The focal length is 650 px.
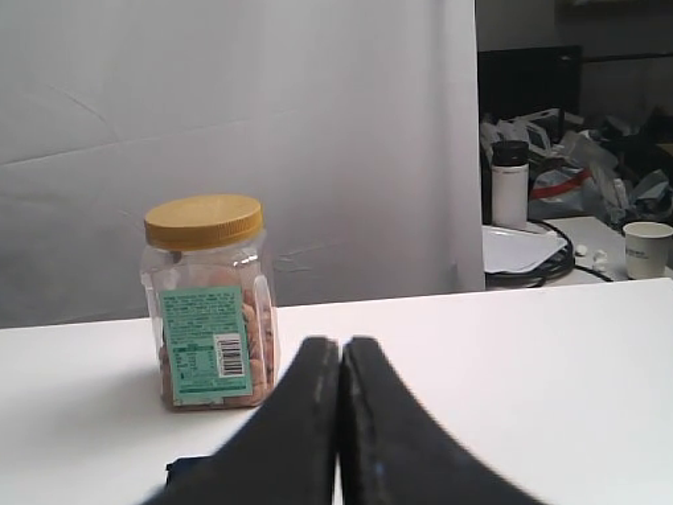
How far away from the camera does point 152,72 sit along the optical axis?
0.895 metres

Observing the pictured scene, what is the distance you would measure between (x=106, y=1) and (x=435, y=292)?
2.039 ft

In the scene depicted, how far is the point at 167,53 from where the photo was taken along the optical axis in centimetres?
88.8

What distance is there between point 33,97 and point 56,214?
0.170 m

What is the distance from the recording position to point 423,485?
0.226 feet

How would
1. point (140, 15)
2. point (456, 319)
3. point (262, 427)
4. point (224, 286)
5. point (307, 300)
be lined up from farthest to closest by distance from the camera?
1. point (307, 300)
2. point (140, 15)
3. point (456, 319)
4. point (224, 286)
5. point (262, 427)

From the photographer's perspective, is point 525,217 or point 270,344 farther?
point 525,217

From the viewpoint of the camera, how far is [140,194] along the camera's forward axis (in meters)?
0.954

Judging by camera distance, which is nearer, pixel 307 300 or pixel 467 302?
pixel 467 302

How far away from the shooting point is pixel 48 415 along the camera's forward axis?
558 millimetres

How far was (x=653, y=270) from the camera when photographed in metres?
1.187

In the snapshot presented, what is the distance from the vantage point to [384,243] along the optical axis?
38.69 inches

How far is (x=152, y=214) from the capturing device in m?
0.546

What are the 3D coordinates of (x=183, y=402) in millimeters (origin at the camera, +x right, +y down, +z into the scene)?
(-127, 124, 545)

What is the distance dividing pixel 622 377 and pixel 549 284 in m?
0.733

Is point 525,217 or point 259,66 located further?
point 525,217

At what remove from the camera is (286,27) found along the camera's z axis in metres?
0.879

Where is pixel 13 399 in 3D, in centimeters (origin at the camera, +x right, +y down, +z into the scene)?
(-28.5, 13.0, 58.3)

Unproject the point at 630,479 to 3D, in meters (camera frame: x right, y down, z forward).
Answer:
(0.198, 0.153, 0.450)

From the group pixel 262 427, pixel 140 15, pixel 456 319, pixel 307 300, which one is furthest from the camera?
pixel 307 300

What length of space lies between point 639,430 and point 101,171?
0.760 meters

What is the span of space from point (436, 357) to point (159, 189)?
523mm

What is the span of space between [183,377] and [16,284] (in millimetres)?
576
